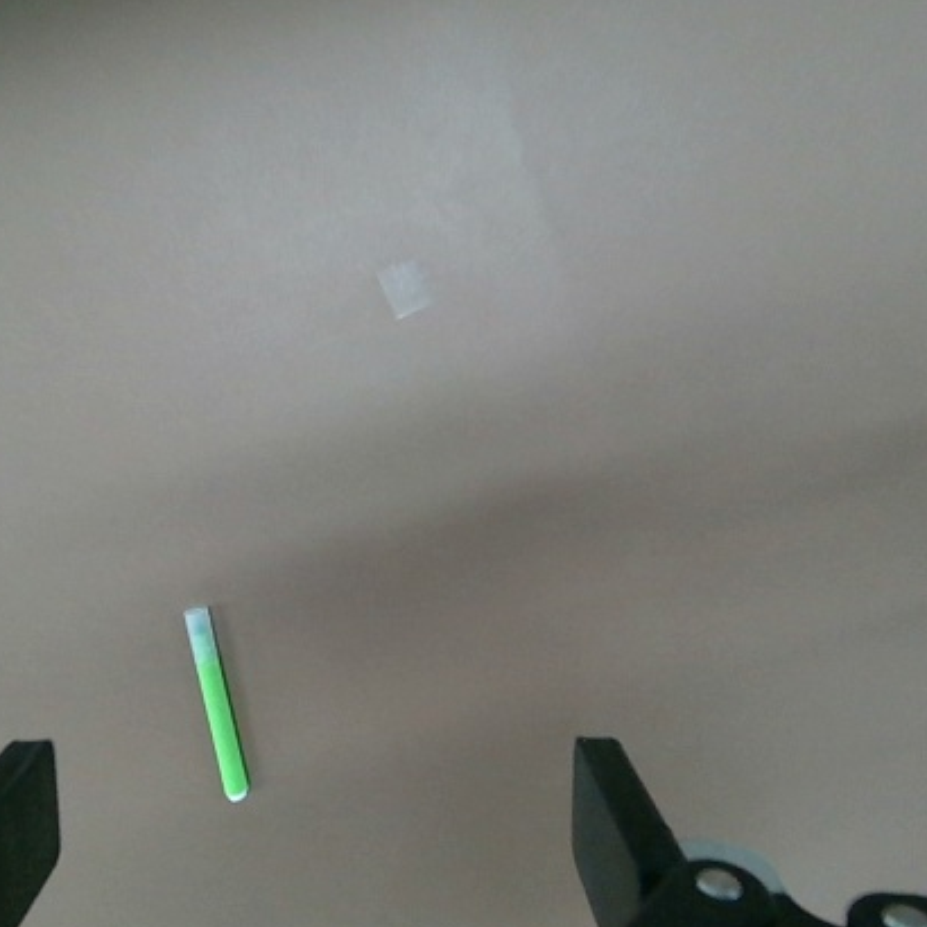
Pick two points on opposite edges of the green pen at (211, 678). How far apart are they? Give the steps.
Real span ≈ 13.4 cm
Edge pixels: (195, 608), (239, 799)
Apparent span = sqrt((239 - 195)^2 + (799 - 608)^2) = 196 px
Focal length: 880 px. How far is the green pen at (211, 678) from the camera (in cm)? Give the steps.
Depth = focal length * real span / apparent span = 880 * 13.4 / 196 = 60.2 cm
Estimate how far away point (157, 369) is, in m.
0.546
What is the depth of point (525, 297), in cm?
52.7
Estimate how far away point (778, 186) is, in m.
0.509
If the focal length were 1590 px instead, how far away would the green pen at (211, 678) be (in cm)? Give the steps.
Depth = focal length * real span / apparent span = 1590 * 13.4 / 196 = 108.7 cm
